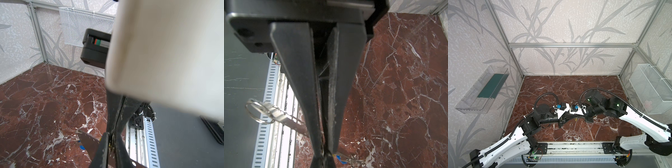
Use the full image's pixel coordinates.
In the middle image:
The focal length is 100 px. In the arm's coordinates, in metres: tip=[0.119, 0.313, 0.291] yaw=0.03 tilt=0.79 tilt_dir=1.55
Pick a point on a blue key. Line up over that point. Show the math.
Blue key: at (339, 159)
Going straight down, the gripper lands at: (316, 131)
Offset right in the image ≈ 0.078 m
Offset up in the image ≈ -0.080 m
Image right, in the arm's axes = (cos(yaw), sin(yaw)) = (cos(0.03), sin(0.03)) = (1.000, 0.030)
Image up, in the arm's axes = (-sin(yaw), cos(yaw)) = (-0.030, 1.000)
Move = offset right × image right + offset up × image up = 0.078 × (1.000, 0.030) + (-0.080) × (-0.030, 1.000) = (0.080, -0.078) m
Target = tip + move = (0.119, 0.313) + (0.080, -0.078) = (0.199, 0.235) m
Length of the move = √(0.080² + (-0.078)²) = 0.112 m
Lined up to begin with (within 0.02 m)? 0.112 ≥ 0.02, so no
